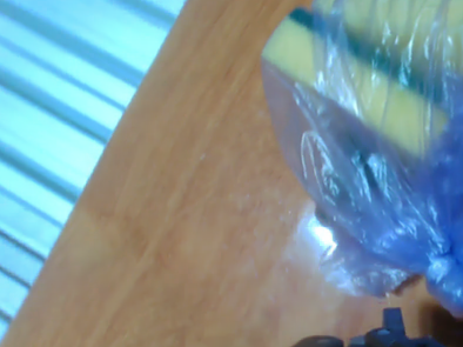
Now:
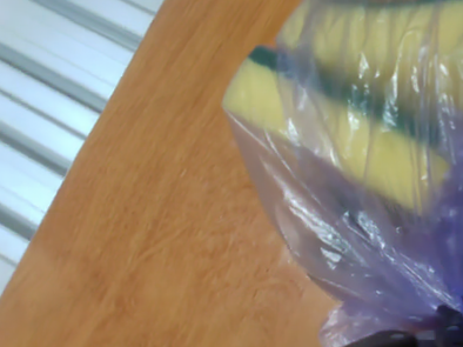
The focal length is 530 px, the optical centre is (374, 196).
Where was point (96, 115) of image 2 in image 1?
[135, 87]
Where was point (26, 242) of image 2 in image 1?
[71, 204]
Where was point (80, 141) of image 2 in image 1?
[120, 112]
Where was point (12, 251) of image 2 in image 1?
[58, 212]
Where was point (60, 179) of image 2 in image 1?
[102, 145]
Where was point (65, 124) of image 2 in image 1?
[105, 96]
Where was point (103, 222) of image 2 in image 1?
[143, 185]
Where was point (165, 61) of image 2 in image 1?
[197, 39]
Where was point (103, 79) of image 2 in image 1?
[141, 56]
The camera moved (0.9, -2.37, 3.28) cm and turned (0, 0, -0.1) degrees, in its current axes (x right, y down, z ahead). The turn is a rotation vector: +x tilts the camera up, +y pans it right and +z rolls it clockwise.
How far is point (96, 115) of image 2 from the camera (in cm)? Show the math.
In image 1: (135, 87)
Lens distortion: small
Without the rotation = (135, 87) rotated by (0, 0, 0.1) degrees = (135, 87)
Disparity in x = 135 - 96 = 39 px
Pixels from centre = 135 - 374 = -239 px
Depth = (focal length * move right - pixels from centre * move ahead) / disparity = (530 * 0.9 - (-239) * 3.28) / 39 = (477 - (-783.92)) / 39 = 1260.92 / 39 = 32.3 cm
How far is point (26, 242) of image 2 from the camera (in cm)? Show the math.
In image 1: (71, 204)
Lens distortion: small
Without the rotation = (71, 204) rotated by (0, 0, 0.1) degrees = (71, 203)
Disparity in x = 71 - 26 = 45 px
Pixels from centre = 71 - 374 = -303 px
Depth = (focal length * move right - pixels from centre * move ahead) / disparity = (530 * 0.9 - (-303) * 3.28) / 45 = (477 - (-993.84)) / 45 = 1470.84 / 45 = 32.7 cm
